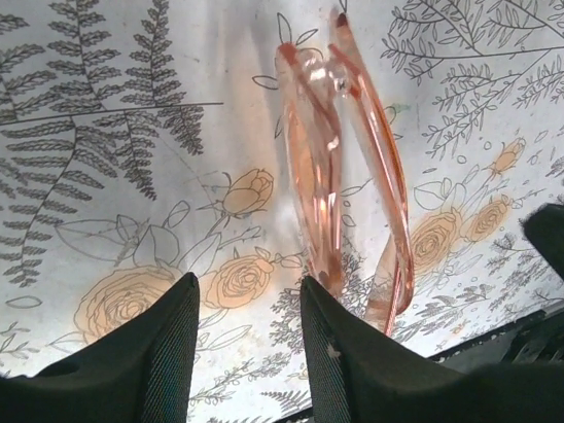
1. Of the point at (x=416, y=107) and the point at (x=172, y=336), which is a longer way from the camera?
point at (x=416, y=107)
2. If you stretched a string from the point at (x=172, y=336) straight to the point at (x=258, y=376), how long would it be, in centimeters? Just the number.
12.9
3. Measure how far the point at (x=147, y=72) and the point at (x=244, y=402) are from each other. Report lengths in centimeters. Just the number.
17.0
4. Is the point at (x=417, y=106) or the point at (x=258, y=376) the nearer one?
point at (x=417, y=106)
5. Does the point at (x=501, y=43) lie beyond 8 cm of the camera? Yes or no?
yes
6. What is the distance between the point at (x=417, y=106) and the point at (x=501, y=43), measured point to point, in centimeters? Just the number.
4.2
